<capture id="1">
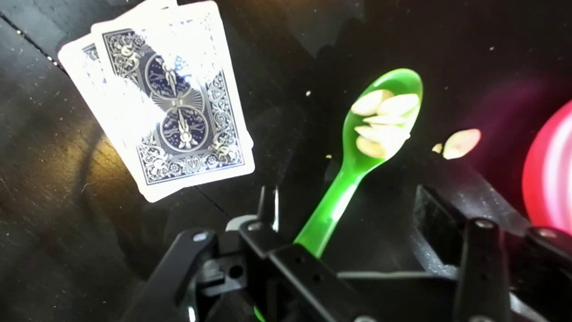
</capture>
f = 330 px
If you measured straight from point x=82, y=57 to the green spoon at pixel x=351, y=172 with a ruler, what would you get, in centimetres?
14.9
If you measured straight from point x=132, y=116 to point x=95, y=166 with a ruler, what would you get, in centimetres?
3.6
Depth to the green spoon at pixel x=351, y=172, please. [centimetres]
17.1
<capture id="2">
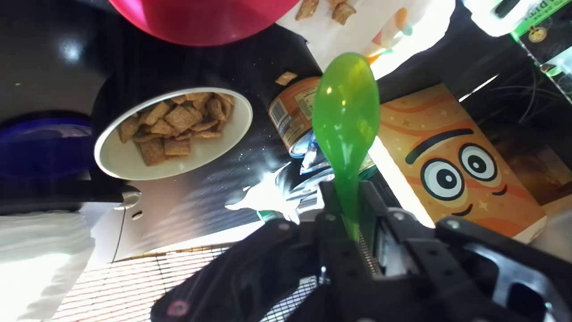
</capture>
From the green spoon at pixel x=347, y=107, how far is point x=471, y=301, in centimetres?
9.2
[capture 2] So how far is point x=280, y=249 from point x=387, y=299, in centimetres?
4.0
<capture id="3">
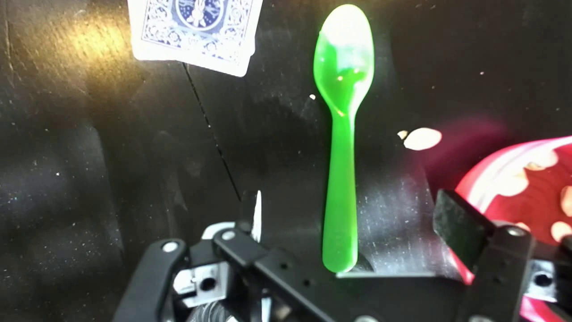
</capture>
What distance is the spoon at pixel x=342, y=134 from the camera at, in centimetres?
19.4
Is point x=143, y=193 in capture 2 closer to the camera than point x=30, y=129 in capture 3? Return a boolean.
False
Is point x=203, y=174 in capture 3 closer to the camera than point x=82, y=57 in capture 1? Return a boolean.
False
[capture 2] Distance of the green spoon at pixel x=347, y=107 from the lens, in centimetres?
14.6
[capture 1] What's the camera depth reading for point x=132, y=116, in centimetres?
17.1
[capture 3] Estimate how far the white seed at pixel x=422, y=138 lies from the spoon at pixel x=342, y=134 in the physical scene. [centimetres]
5.1
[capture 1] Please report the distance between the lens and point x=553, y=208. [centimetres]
15.6
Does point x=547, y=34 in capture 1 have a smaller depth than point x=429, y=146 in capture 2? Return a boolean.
True
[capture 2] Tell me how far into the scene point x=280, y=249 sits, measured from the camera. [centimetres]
10.9
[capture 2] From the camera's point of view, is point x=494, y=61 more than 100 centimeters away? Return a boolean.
False
